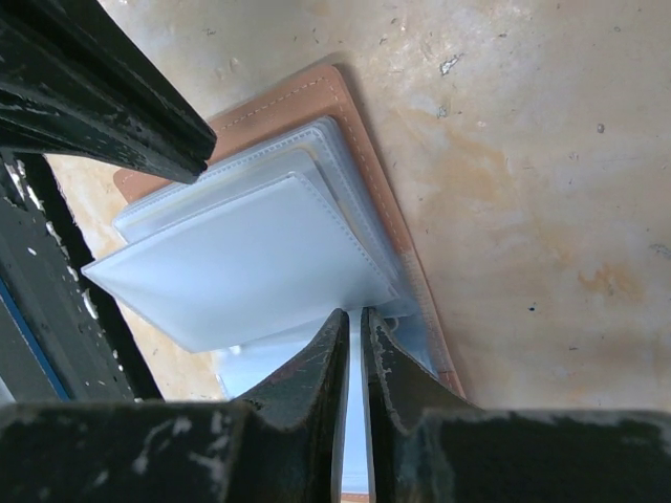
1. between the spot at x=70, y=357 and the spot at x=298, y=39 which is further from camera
the spot at x=70, y=357
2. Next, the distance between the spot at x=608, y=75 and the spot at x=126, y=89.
10.7 cm
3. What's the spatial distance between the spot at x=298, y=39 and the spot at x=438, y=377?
11.4 cm
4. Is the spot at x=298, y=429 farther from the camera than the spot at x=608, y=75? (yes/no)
no
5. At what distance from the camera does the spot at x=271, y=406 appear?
7.3 cm
